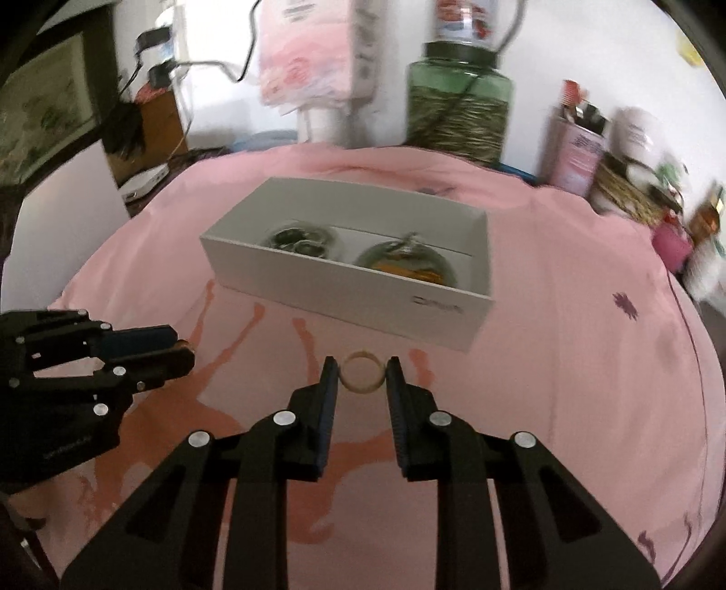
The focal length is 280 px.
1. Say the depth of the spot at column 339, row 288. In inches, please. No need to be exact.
approx. 6 inches
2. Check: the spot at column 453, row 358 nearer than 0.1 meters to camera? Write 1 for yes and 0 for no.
0
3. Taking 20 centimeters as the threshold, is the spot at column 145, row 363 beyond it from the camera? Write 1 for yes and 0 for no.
0
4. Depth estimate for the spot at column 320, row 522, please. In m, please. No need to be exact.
approx. 0.10 meters
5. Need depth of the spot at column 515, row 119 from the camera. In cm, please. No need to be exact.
approx. 26 centimeters
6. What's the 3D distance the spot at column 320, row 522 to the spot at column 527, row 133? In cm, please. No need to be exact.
approx. 43 centimeters
